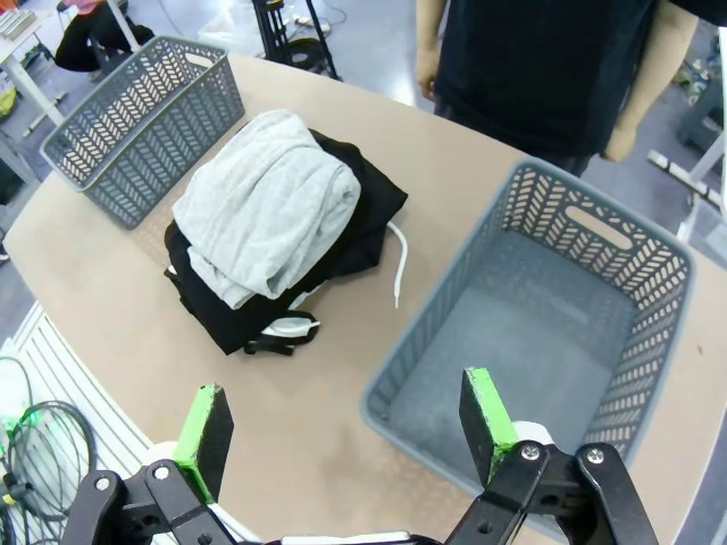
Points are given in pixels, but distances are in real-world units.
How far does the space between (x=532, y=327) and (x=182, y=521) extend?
433mm

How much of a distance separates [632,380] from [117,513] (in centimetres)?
42.1

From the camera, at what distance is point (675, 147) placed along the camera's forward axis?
1.572 meters

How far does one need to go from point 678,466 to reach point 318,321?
0.473m

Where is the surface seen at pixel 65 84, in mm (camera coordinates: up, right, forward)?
(1623, -2449, 2468)

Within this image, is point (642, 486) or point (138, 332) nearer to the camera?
point (642, 486)

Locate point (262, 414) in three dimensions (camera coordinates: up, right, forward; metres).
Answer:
(-0.148, -0.113, 0.437)

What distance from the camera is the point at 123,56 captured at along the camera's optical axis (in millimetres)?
2299

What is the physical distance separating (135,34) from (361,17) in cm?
148.5

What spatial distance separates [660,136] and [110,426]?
239.1cm

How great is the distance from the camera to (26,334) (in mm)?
678

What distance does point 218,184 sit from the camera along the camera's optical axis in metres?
0.425

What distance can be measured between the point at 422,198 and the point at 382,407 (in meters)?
0.280

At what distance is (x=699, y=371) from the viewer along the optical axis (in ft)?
1.269

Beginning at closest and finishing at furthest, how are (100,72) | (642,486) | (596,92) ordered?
(642,486) → (596,92) → (100,72)

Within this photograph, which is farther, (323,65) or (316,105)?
(323,65)

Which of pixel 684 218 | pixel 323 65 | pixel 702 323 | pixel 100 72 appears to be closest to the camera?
pixel 702 323

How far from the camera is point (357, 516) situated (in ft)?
1.256

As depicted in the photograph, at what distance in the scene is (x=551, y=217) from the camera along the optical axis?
16.89 inches

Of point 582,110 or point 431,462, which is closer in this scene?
point 431,462

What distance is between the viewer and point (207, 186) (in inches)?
17.00

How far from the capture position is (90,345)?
49.5cm

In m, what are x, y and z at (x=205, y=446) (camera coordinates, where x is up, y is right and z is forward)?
(-0.045, -0.043, 0.101)
